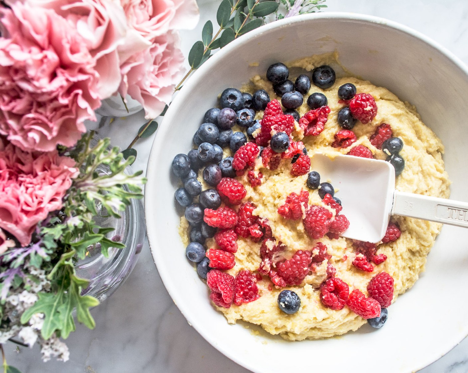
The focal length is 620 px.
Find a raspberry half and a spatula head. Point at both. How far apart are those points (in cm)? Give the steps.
Raspberry half: at (363, 305), depth: about 35.2 cm
Spatula head: at (359, 192), depth: about 37.6 cm
Difference across the image: about 6.4 cm
Depth difference = 37.6 - 35.2 = 2.4 cm
Distance = sqrt(difference across the image^2 + depth difference^2) = sqrt(6.4^2 + 2.4^2) = 6.8 cm
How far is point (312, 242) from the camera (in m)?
0.367
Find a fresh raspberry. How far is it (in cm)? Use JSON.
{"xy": [221, 287], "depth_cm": 35.1}
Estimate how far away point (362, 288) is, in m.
0.369
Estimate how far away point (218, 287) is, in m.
0.353
